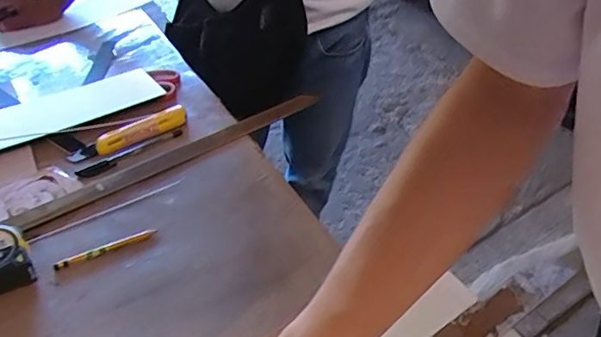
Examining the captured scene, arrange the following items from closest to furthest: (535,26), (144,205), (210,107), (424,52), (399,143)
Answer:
(535,26) < (144,205) < (210,107) < (399,143) < (424,52)

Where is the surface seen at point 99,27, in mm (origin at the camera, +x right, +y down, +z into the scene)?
(-375, -263, 957)

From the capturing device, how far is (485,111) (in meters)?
0.34

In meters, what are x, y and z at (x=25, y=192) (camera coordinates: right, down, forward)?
(-0.324, 0.028, 0.603)

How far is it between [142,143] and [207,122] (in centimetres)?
9.5

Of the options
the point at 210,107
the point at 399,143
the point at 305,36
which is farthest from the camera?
the point at 399,143

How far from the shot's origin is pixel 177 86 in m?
0.78

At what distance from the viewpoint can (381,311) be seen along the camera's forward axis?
325mm

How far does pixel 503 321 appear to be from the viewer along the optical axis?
485mm

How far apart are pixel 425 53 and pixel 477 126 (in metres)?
2.17

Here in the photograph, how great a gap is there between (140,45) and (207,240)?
17.89 inches

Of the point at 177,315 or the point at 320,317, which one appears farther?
the point at 177,315

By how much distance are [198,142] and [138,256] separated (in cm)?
19.2

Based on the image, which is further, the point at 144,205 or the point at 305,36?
the point at 305,36

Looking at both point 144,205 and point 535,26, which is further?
point 144,205

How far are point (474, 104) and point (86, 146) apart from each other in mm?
523

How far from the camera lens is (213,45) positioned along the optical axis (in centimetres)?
81.1

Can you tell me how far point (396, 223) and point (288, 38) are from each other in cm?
54.5

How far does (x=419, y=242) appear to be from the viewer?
0.33m

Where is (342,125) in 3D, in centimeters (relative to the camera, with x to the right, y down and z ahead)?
(8.7, -9.1, 107.2)

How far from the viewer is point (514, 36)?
0.986ft

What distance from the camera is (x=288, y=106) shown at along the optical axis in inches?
29.72

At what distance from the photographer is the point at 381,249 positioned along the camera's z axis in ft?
1.10
